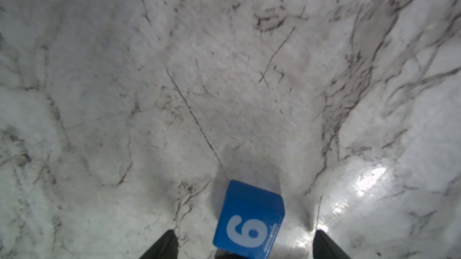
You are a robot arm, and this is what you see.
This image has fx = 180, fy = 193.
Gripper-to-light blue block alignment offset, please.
Before approaching the light blue block, the arm must first move 0.2 inches to the right and 0.8 inches up.
